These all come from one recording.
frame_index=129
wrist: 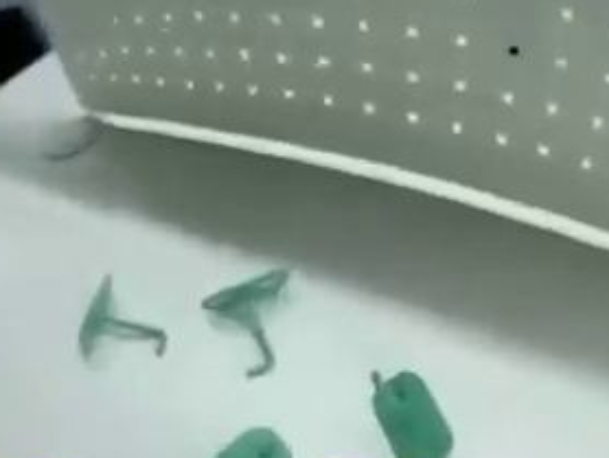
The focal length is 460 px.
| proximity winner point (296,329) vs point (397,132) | point (296,329) |
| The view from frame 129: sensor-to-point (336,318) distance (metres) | 0.223 |
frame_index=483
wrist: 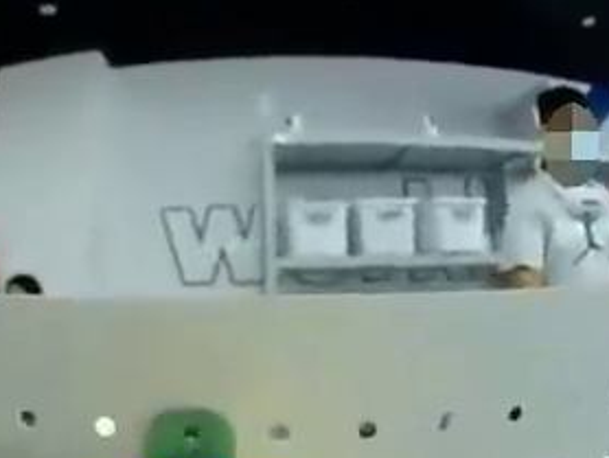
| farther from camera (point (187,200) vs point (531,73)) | point (531,73) |
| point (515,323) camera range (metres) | 0.136 |
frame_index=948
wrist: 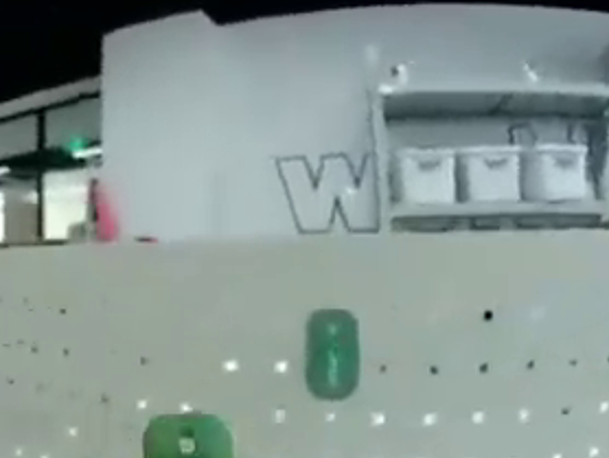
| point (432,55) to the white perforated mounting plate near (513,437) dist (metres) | 2.794 |
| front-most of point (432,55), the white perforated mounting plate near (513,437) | white perforated mounting plate near (513,437) |
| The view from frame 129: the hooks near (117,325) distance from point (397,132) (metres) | 0.188 |
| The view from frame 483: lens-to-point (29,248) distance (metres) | 2.297 |
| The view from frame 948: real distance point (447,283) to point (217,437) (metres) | 0.135 |
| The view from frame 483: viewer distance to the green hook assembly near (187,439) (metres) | 0.115 |
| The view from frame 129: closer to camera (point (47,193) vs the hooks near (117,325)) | hooks near (117,325) |
